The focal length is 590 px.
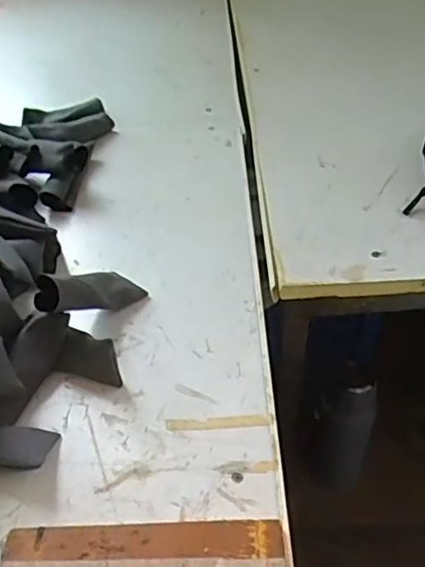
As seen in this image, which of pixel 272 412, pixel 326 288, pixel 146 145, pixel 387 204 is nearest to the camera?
pixel 272 412

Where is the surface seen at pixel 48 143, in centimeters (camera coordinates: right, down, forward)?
(-17.5, -14.6, 64.0)

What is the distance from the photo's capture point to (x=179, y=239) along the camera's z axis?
58.8 centimetres

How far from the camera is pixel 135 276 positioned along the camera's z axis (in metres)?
0.55

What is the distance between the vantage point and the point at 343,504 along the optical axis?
1001mm

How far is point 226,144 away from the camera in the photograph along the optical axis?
2.294 ft

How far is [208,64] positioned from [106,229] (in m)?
0.34

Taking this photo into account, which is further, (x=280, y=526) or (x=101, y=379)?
(x=101, y=379)

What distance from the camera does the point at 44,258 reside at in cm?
53.5

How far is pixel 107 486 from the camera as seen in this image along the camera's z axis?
404mm

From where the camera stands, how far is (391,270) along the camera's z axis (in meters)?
0.54

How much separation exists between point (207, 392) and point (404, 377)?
0.48 metres

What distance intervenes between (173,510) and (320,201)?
13.57 inches

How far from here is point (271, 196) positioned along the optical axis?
23.82 inches

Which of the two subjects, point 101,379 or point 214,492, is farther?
point 101,379

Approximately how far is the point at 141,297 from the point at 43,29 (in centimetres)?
62.2

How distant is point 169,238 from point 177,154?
0.15 meters

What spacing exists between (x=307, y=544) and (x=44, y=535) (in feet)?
2.57

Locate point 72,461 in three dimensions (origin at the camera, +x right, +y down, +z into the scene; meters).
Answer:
(-0.102, 0.129, 0.419)

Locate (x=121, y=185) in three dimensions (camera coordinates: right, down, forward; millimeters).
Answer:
(-99, -104, 649)

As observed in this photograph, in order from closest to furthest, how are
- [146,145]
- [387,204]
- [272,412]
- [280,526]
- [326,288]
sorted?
[280,526], [272,412], [326,288], [387,204], [146,145]

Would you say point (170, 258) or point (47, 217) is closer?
point (170, 258)

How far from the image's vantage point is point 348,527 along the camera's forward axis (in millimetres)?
1011
